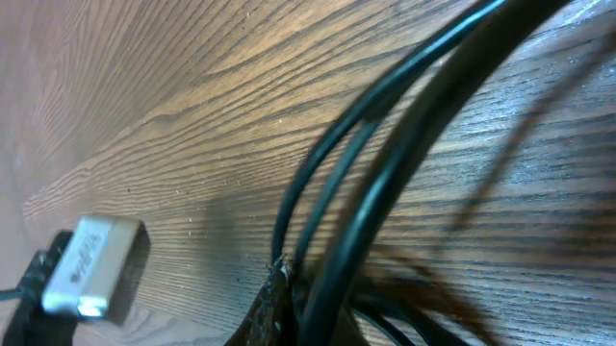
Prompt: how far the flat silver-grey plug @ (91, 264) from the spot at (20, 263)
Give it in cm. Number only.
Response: 76.6

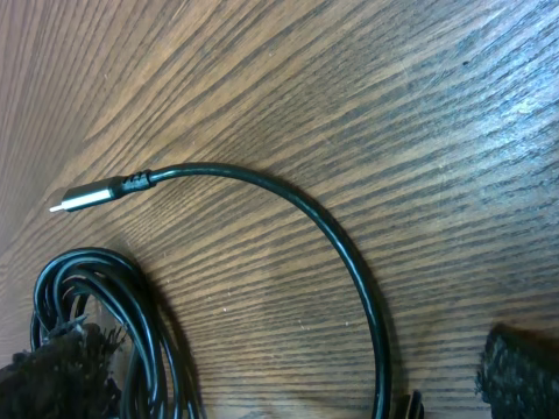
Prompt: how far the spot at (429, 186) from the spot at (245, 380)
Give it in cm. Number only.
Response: 11.9

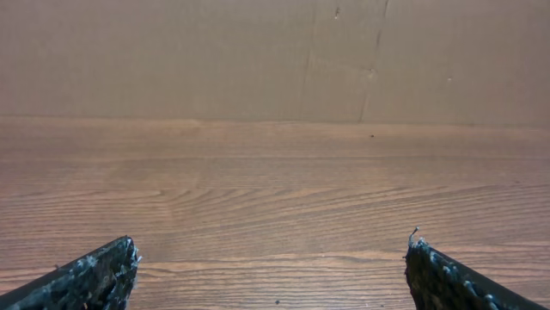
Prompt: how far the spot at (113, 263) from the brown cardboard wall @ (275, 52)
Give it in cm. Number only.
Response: 54.1

